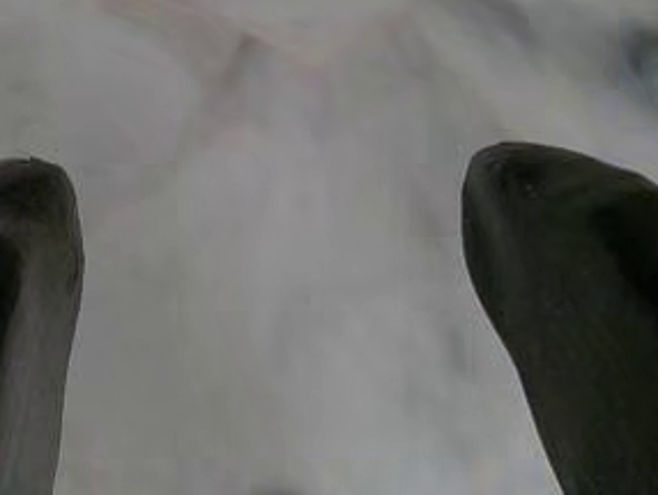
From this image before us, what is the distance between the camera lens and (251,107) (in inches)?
27.91

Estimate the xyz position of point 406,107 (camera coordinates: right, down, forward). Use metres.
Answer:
(0.057, -0.106, 0.718)

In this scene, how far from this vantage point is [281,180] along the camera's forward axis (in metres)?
0.70

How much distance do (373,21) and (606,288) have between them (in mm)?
685

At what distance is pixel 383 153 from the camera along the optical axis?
70.8 cm

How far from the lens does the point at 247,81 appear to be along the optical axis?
0.71 metres

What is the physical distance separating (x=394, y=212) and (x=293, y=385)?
14.4 cm

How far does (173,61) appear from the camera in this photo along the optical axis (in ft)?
2.34

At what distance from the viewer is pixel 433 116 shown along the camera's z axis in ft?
2.36

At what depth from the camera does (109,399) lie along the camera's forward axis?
672mm

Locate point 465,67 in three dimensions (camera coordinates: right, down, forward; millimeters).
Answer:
(104, -138, 732)

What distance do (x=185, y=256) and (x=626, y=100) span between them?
354mm

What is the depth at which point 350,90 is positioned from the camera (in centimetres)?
71.7

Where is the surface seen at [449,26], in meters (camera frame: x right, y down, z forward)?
(0.094, -0.173, 0.743)

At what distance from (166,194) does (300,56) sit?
15.0 centimetres

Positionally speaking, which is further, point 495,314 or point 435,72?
point 435,72

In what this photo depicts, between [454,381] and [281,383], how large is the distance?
119mm

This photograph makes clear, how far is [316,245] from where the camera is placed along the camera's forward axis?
27.31 inches
